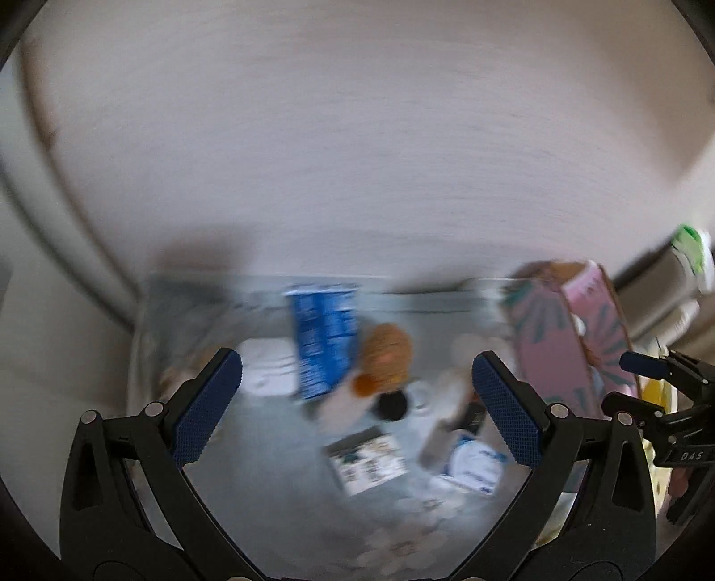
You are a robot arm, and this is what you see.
The distance between the lens and the spot at pixel <194, 288> is 28.2 cm.
Relative to the camera, the spot at pixel <346, 398> sits at a depth of 27.6 cm.
The camera's distance to the spot at pixel <326, 496> comes out to 22.8 cm.
The camera sees the spot at pixel <210, 418> at a depth of 7.7 cm.
From the viewpoint of this photo, the spot at pixel <393, 326> is 27.7 cm away.
In this image, the depth of the spot at pixel <550, 390> is roughly 27.4 cm.
The distance between the lens and the spot at pixel <347, 478> is 24.2 cm.
A string stretched from the spot at pixel <194, 288> to the spot at pixel <393, 326> would measure 23.1 cm.
